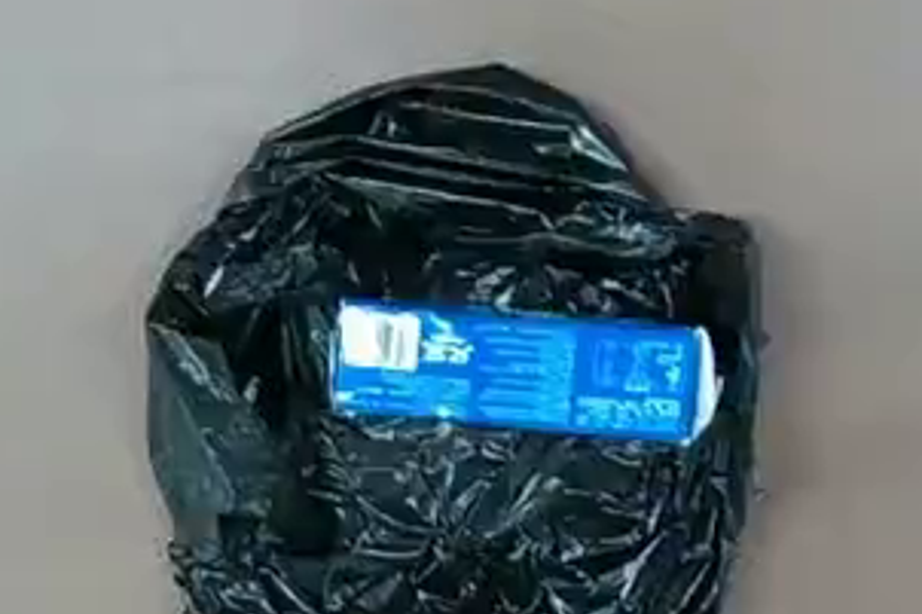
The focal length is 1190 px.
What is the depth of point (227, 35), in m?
0.610
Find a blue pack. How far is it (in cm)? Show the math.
Pixel: (465, 365)
Edges: (331, 353), (717, 388)
Size in pixels = sqrt((717 - 331)^2 + (388 - 353)^2) = 388 px
Physical size ≈ 18.7 cm
Distance from the camera = focal length * physical size / size in pixels = 1190 * 18.7 / 388 = 57.4 cm
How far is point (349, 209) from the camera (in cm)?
59.1
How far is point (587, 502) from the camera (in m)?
0.640
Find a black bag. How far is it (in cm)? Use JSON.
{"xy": [477, 609], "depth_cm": 65.5}
